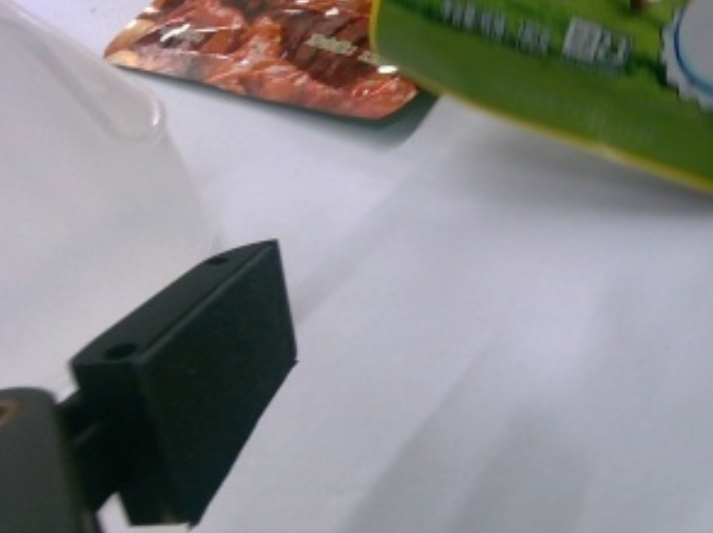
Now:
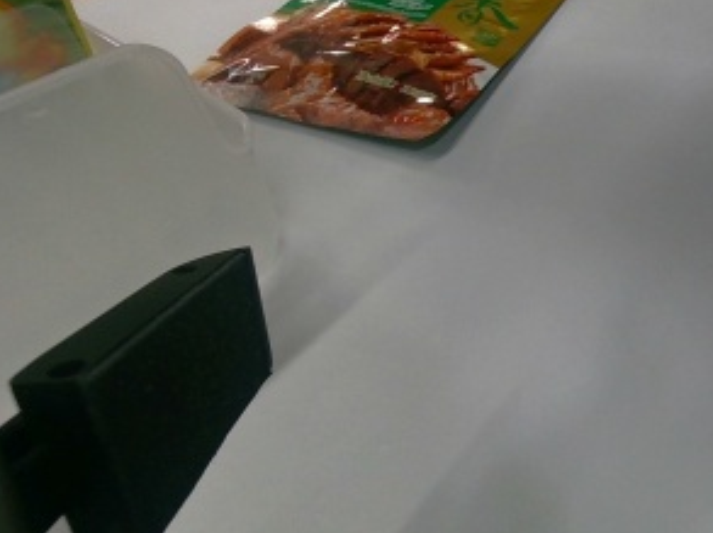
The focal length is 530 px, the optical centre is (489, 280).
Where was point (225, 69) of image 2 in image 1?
[155, 30]
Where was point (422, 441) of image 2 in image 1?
[380, 487]
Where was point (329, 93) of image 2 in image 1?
[278, 61]
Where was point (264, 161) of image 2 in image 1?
[201, 142]
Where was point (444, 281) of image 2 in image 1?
[407, 288]
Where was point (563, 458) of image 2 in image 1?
[543, 506]
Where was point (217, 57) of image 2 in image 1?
[149, 14]
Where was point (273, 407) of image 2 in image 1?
hidden
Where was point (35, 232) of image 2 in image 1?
out of view
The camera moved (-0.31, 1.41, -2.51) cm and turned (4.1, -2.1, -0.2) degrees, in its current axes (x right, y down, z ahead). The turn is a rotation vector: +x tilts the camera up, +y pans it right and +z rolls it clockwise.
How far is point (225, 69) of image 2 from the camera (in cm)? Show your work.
Same point in image 1: (155, 30)
Lens distortion: small
With the camera's turn undone = (155, 30) rotated by (-4.1, 2.1, 0.2) degrees = (192, 79)
Parallax in x = 192 - 225 = -33 px
Pixels from centre = 192 - 489 = -297 px
Depth = (focal length * move right - pixels from centre * move ahead) / parallax = (530 * (-0.31) - (-297) * (-2.51)) / (-33) = (-164.3 - 745.47) / (-33) = -909.77 / (-33) = 27.6 cm
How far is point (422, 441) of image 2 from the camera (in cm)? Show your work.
Same point in image 1: (380, 487)
Lens distortion: small
With the camera's turn undone = (380, 487) rotated by (-4.1, 2.1, 0.2) degrees = (396, 530)
Parallax in y = 530 - 441 = 89 px
Pixels from centre = 530 - 280 = 250 px
Depth = (focal length * move down - pixels from centre * move ahead) / parallax = (530 * 1.41 - 250 * (-2.51)) / 89 = (747.3 - (-627.5)) / 89 = 1374.8 / 89 = 15.4 cm
